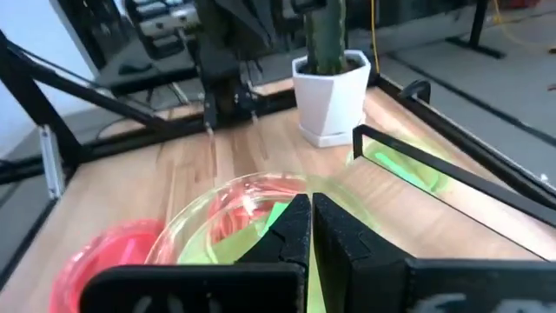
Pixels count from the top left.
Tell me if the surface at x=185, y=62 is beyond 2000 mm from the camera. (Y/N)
N
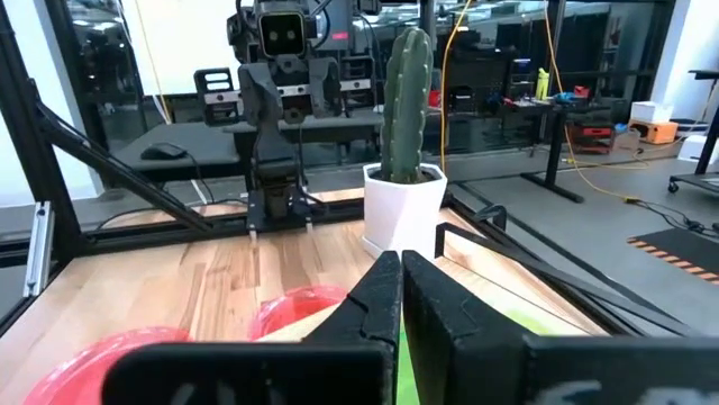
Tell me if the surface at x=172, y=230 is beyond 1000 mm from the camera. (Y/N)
N
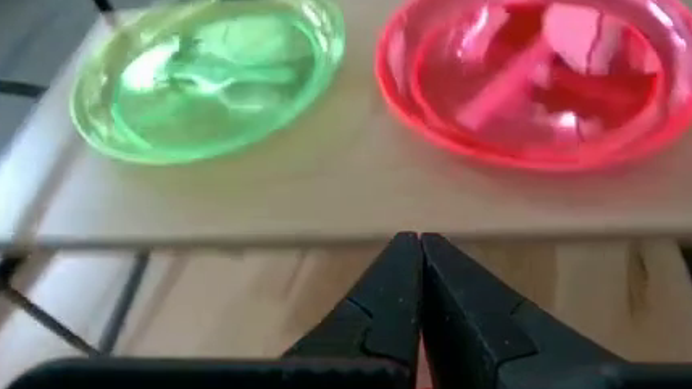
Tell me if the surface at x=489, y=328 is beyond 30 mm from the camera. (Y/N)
Y
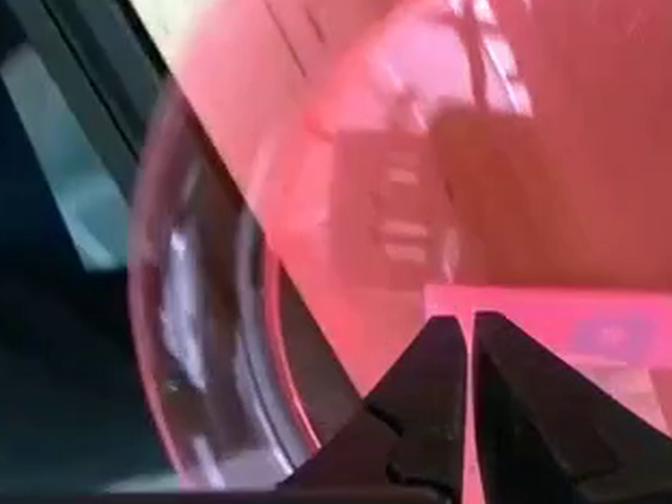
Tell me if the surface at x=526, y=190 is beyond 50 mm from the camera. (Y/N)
Y
